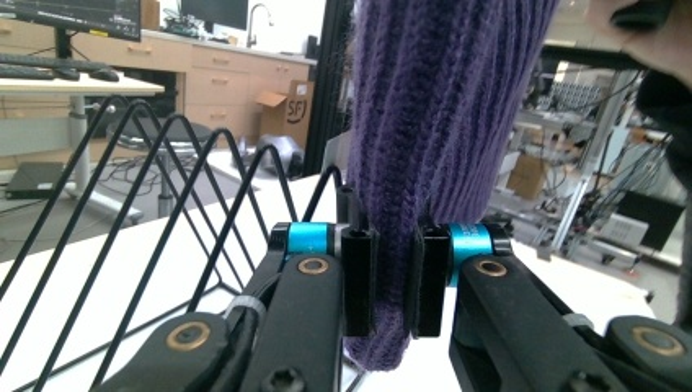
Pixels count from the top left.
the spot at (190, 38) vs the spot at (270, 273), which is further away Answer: the spot at (190, 38)
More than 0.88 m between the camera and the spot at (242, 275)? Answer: no
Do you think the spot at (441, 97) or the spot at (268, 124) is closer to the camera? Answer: the spot at (441, 97)
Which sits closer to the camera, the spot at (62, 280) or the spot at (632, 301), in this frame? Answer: the spot at (62, 280)
